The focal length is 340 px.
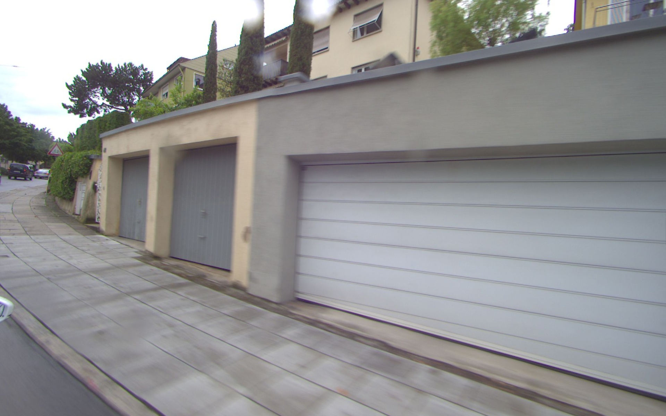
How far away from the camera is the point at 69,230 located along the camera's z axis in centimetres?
928

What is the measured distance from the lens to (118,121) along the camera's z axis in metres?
11.0

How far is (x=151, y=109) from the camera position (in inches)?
896

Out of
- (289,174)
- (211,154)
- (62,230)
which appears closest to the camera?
(289,174)

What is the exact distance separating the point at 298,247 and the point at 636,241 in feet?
12.6

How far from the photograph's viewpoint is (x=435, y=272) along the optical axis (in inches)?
160

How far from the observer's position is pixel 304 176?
513 centimetres

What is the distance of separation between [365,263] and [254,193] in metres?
1.96

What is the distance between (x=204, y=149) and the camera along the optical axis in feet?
21.6

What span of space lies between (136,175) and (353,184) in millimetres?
6514

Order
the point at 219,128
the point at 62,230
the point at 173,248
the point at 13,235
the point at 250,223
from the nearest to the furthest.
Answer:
the point at 250,223 < the point at 219,128 < the point at 173,248 < the point at 13,235 < the point at 62,230

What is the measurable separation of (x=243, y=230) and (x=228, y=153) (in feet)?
5.20

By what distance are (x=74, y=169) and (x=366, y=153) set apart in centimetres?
1089

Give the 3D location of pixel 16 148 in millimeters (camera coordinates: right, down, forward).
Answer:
(-52567, -10932, 56611)

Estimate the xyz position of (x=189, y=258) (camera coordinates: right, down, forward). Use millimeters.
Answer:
(-2868, 780, 6763)

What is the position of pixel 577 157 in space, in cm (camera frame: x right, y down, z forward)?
(239, -57, 336)

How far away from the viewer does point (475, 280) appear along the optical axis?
152 inches

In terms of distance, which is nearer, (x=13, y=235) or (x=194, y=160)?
(x=194, y=160)

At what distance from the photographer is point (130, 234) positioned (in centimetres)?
861

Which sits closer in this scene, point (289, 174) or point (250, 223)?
point (289, 174)

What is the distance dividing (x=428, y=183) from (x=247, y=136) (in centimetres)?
286

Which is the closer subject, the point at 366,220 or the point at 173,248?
the point at 366,220

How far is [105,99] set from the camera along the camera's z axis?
41761 mm
